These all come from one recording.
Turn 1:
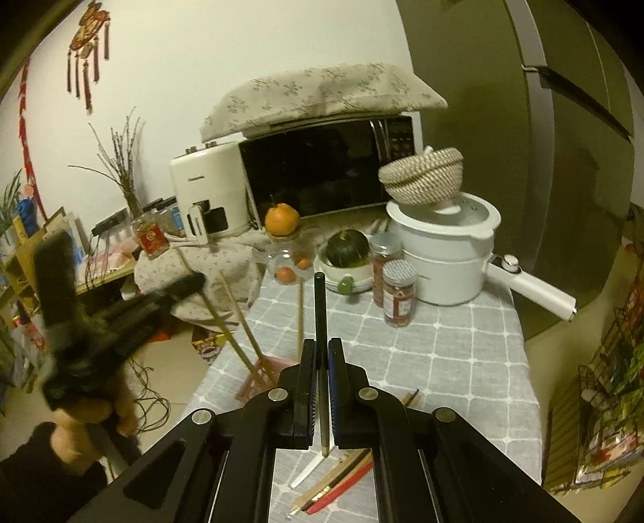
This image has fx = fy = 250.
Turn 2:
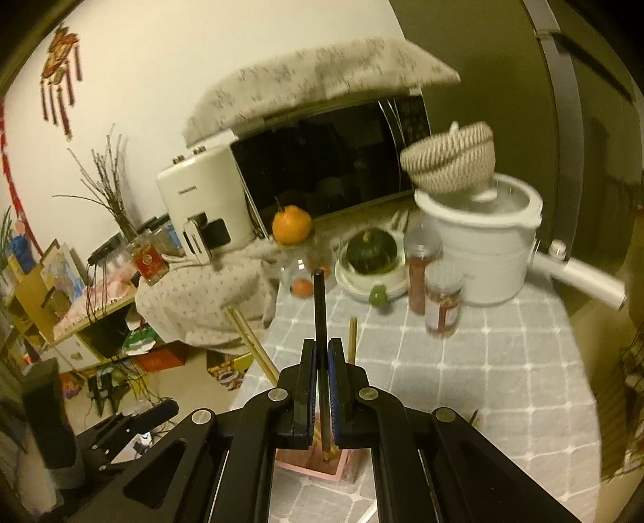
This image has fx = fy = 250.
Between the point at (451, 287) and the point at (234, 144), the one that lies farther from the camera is the point at (234, 144).
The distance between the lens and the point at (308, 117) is 17 inches.
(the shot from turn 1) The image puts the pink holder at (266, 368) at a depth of 12 inches.
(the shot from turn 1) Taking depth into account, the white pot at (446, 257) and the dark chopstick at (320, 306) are 13 inches apart.
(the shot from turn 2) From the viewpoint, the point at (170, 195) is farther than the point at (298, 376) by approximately 17 inches.
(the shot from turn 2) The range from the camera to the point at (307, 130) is 17 inches.
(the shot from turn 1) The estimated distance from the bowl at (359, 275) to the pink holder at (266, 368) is 11 inches.
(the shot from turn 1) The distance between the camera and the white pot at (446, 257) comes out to 15 inches.
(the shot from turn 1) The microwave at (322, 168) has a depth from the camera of 22 inches.
